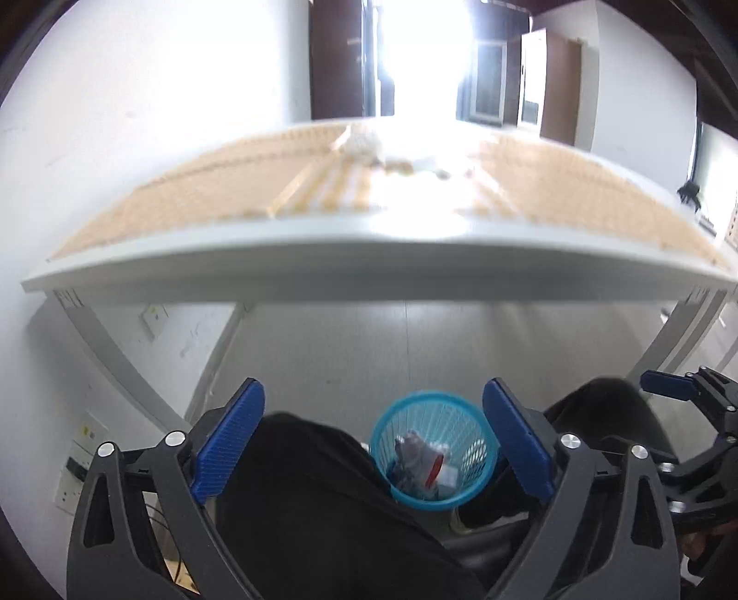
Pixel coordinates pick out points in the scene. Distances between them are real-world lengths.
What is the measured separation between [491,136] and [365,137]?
53.5cm

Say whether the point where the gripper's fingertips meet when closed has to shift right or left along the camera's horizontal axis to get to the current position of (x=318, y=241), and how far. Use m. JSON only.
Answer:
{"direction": "left", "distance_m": 0.030}

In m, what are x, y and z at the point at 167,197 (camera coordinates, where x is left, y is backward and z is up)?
(0.255, -0.265, 0.134)

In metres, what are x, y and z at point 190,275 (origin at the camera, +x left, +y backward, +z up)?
(0.125, -0.166, 0.021)

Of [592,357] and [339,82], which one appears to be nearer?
[592,357]

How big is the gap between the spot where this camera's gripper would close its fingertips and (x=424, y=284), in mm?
77

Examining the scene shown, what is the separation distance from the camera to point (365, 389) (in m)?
0.910

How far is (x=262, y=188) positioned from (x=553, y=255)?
0.800 ft

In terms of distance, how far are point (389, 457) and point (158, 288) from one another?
0.691 metres

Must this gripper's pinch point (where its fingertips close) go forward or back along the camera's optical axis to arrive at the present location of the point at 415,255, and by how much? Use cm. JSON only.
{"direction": "forward", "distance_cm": 2.9}

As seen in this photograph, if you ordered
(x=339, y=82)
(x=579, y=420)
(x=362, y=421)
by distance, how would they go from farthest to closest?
(x=339, y=82) > (x=362, y=421) > (x=579, y=420)

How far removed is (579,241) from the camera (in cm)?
15.5

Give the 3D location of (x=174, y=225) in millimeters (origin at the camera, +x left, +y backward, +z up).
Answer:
(163, -185, 66)

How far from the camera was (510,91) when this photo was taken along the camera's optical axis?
2129mm

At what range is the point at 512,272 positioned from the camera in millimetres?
165

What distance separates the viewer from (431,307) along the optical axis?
3.973ft

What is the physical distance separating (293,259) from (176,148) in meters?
0.832

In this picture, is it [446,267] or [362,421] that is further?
[362,421]

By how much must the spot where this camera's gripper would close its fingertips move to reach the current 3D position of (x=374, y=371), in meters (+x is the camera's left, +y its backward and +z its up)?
(-0.007, -0.836, -0.192)

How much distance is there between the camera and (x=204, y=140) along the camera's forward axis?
2.419 ft

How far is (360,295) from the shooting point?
7.62 inches

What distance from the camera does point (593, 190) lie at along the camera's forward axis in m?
0.287

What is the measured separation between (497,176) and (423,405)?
515 mm

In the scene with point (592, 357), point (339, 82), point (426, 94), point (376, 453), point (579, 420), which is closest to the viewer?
point (579, 420)

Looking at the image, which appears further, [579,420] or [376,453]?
[376,453]

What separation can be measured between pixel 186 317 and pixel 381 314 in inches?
29.94

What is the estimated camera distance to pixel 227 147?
1.929ft
